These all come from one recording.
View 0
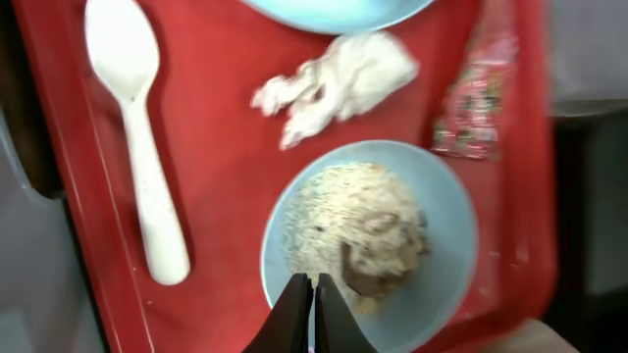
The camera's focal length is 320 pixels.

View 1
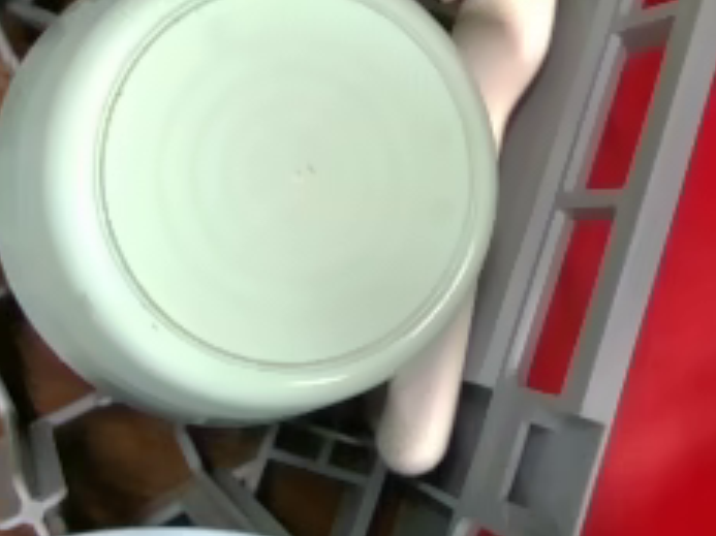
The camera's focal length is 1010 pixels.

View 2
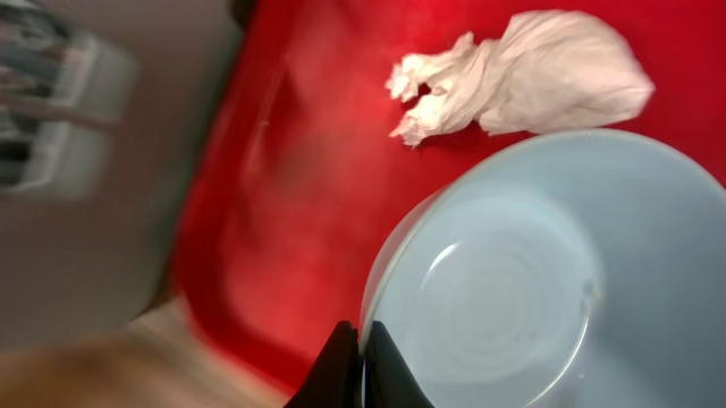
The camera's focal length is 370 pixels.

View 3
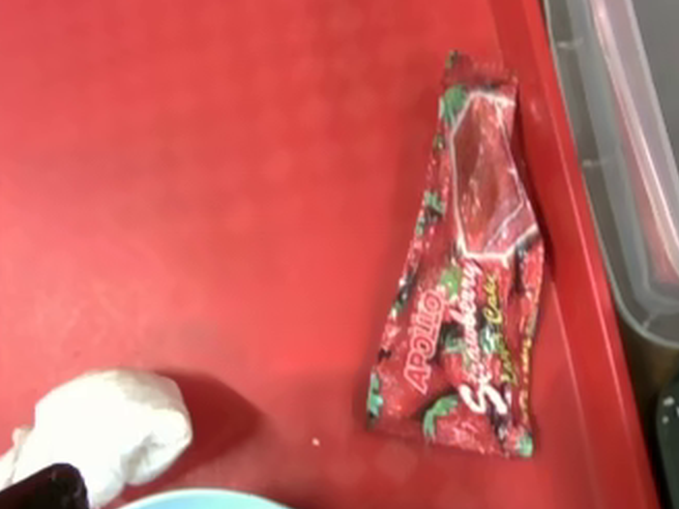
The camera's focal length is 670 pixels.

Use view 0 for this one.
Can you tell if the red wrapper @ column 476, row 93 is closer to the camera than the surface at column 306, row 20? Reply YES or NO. NO
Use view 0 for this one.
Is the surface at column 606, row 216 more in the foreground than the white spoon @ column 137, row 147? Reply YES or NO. NO
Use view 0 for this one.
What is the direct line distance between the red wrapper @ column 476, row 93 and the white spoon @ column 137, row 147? 21.2 centimeters
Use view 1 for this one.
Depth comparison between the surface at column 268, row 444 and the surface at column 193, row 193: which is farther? The surface at column 268, row 444
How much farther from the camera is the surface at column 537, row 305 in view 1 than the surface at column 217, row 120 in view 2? 9.6 centimeters
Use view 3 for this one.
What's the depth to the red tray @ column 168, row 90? 27.7 centimeters
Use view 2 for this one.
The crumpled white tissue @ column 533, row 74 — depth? 12.4 centimeters
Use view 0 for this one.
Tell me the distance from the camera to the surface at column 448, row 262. 19.8 centimeters
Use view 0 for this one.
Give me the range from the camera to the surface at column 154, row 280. 18.7 centimeters
